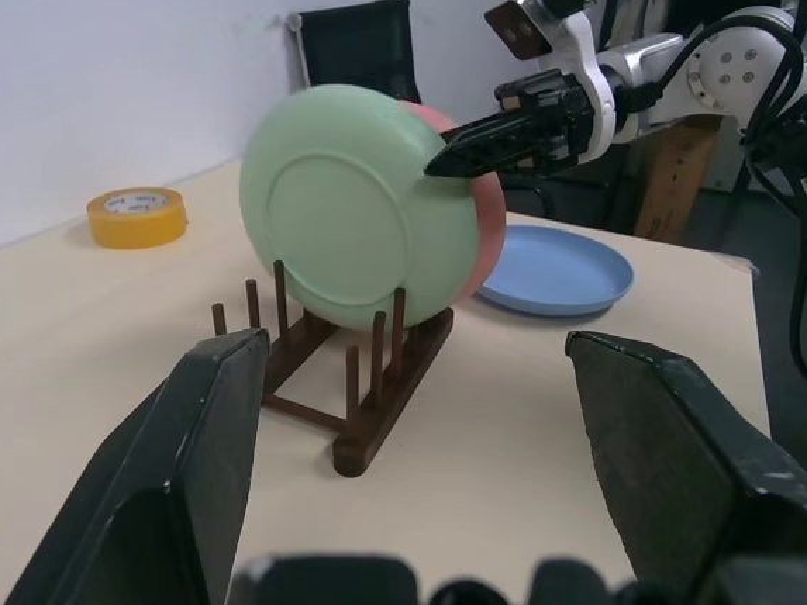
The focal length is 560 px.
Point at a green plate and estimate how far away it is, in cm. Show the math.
Location: (338, 200)
Edge pixels: (290, 99), (424, 318)
Size in pixels = sqrt((424 - 290)**2 + (318 - 99)**2) = 257 px
Real size ~ 17.2 cm
Depth = focal length * real size / size in pixels = 560 * 17.2 / 257 = 37.5 cm
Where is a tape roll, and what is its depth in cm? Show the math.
Location: (131, 217)
Edge pixels: (88, 218), (185, 218)
Size in pixels = 185 - 88 = 97 px
Real size ~ 10.4 cm
Depth = focal length * real size / size in pixels = 560 * 10.4 / 97 = 60.0 cm
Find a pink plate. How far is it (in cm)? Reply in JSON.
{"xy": [489, 255], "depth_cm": 41.9}
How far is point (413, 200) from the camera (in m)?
0.344
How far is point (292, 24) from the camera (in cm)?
93.4
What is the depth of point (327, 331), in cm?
47.6
